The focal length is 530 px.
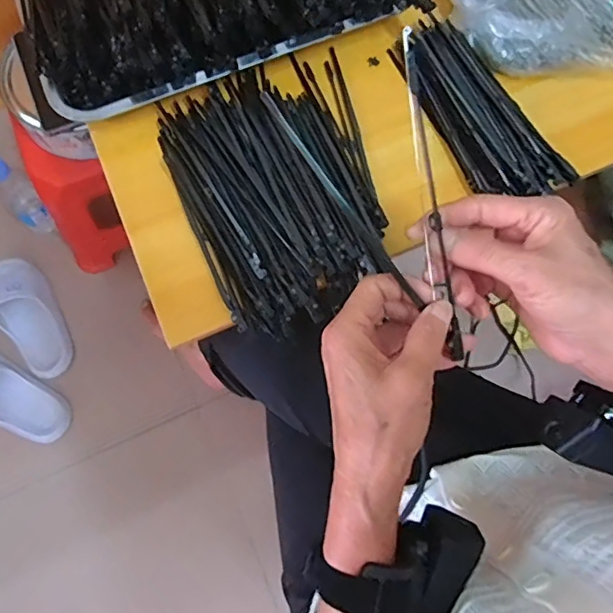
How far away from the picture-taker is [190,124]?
43.7 centimetres

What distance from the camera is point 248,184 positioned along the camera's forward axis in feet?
1.38

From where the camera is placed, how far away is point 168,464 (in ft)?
2.90

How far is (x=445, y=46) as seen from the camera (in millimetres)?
467

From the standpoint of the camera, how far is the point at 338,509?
29.3cm

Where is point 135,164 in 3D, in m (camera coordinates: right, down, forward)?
(-0.148, -0.123, 0.438)

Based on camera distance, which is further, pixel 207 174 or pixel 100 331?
pixel 100 331

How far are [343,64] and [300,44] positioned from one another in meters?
0.05

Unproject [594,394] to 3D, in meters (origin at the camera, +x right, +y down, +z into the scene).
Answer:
(0.164, 0.048, 0.335)

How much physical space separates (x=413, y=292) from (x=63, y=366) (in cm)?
75.7

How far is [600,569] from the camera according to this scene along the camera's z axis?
0.28 metres

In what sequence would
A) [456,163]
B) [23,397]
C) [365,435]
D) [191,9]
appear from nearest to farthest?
[365,435] < [191,9] < [456,163] < [23,397]

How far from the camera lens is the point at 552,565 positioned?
1.024ft

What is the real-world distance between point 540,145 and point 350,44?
19.1cm

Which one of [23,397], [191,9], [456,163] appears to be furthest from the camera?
[23,397]

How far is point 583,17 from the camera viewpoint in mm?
489

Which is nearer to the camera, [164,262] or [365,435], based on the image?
[365,435]

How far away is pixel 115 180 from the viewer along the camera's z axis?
436 millimetres

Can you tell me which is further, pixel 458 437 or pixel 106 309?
pixel 106 309

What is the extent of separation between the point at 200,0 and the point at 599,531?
44.4 centimetres

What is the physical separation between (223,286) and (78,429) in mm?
608

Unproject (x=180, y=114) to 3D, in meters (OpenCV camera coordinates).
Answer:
(-0.110, -0.167, 0.440)

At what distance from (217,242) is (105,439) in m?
0.60
